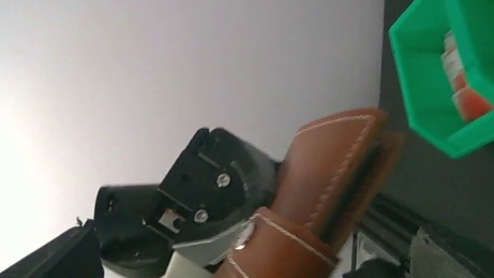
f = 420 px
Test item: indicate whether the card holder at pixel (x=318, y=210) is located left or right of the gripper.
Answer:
Right.
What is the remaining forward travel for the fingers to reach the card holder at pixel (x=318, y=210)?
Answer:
About 1.0 in.
